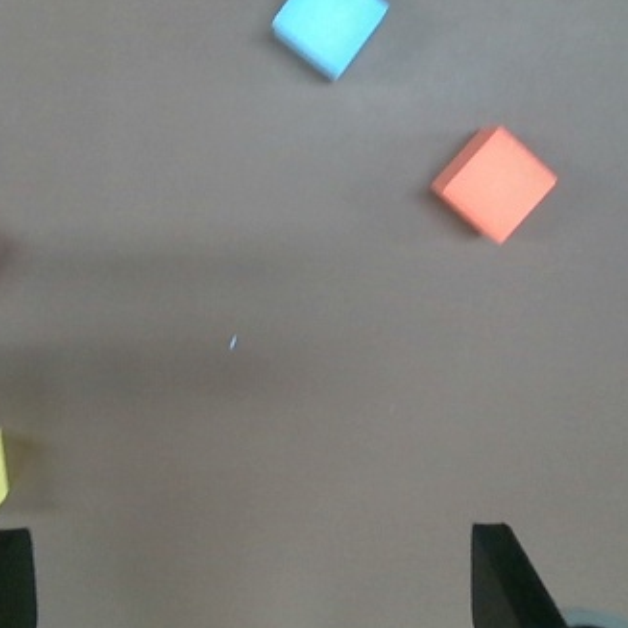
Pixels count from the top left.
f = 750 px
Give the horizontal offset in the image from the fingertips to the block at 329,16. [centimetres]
3.4 centimetres right.
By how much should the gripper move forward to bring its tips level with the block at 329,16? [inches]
15.3 inches.
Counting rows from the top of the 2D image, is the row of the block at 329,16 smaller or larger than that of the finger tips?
Smaller.
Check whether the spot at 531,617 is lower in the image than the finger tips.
Yes.
